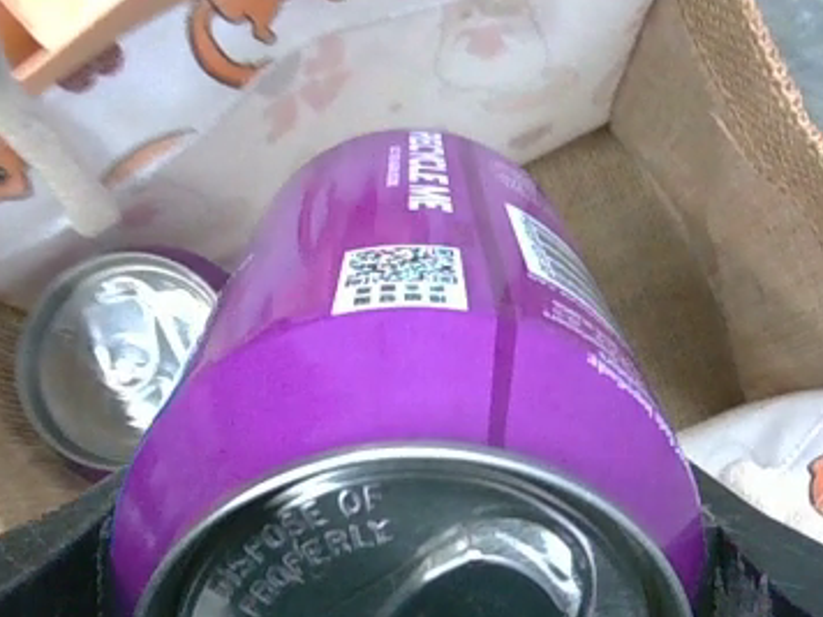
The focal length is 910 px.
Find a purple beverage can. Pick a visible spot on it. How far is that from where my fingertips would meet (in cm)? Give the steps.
Where the fingertips would meet: pixel (446, 450), depth ~ 14.9 cm
Purple beverage can: pixel (410, 544), depth ~ 8.6 cm
Ahead = object depth - fingertip depth = 8.6 - 14.9 = -6.3 cm
Right of the fingertips ~ -0.2 cm
Down from the fingertips ~ 0.2 cm
Total distance = sqrt(ahead**2 + right**2 + down**2) = sqrt((-6.3)**2 + (-0.2)**2 + 0.2**2) = 6.3 cm
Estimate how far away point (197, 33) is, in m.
0.20
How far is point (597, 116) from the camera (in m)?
0.32
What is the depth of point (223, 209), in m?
0.25
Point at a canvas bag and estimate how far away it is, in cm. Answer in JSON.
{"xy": [579, 31], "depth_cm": 24.6}
